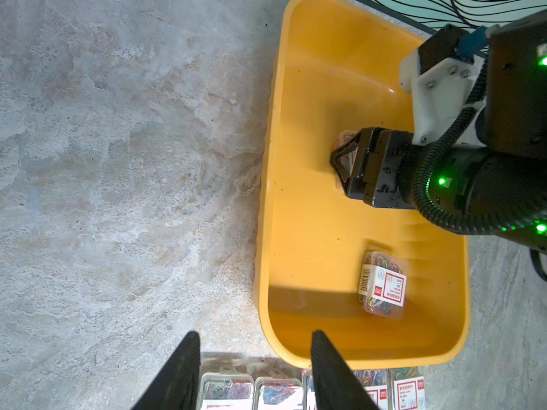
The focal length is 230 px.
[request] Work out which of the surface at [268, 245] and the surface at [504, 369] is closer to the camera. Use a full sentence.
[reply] Between the surface at [268, 245] and the surface at [504, 369], the one that comes first in depth is the surface at [268, 245].
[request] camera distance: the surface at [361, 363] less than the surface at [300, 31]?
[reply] yes
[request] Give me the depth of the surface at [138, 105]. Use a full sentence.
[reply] The distance from the camera to the surface at [138, 105] is 9 inches.
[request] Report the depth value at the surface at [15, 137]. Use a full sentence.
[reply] From the look of it, the surface at [15, 137] is 7 inches from the camera.
